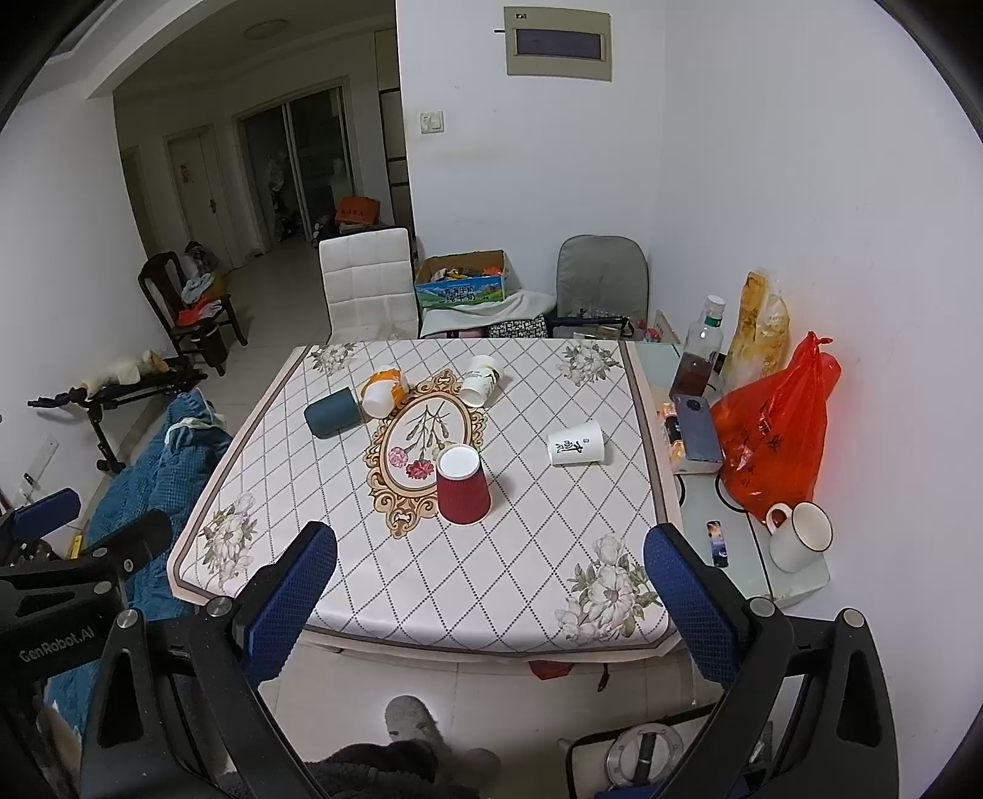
the white printed cup located at (576, 443) grasp width (mm) = 62
the red paper cup located at (463, 485) grasp width (mm) = 70
the side shelf located at (730, 528) compared to the orange-and-white cup located at (382, 390), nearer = side shelf
the dark teal cup located at (332, 412)-the table located at (443, 603) closer to camera = table
farther from viewpoint the bottle located at (698, 356) vs the white mug located at (801, 534) = bottle
